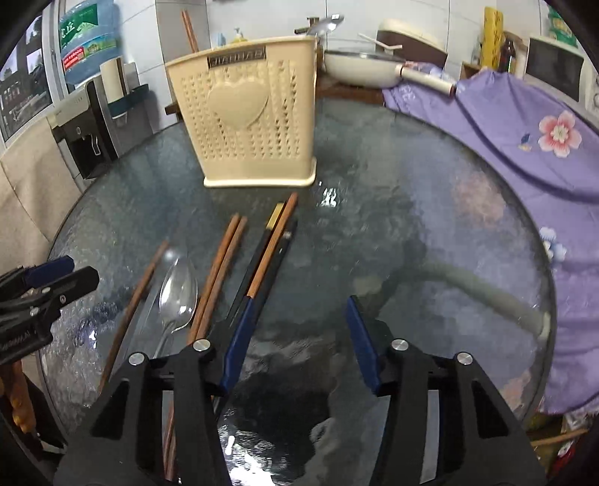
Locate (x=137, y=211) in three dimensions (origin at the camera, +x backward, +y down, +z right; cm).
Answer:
(-24.0, -3.8, -20.7)

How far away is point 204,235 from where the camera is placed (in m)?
0.204

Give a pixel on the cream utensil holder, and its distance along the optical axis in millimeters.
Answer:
(247,112), 183 millimeters

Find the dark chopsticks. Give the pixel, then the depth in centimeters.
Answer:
[270, 275], 17.1 centimeters

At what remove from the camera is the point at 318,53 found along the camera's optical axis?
0.610 m

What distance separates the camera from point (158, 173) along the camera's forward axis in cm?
29.9

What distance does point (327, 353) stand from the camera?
13.3cm

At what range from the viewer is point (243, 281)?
16.8 cm

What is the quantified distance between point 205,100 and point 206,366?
0.213 metres

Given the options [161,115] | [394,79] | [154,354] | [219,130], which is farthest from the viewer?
[161,115]

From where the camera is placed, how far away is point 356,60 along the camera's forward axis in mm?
511

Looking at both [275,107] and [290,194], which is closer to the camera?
[275,107]

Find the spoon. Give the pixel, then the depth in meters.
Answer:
(178, 292), 0.145 meters

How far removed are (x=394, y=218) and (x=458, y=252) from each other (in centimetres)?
7.3

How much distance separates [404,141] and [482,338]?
323 millimetres

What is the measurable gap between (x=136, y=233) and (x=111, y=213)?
9.2 cm

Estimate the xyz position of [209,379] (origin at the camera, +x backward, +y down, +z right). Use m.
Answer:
(-0.062, 0.046, -0.030)

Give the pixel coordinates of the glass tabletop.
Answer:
(431,194)

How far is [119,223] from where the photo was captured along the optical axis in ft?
0.747

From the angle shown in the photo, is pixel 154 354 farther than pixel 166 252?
No

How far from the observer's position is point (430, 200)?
228 millimetres
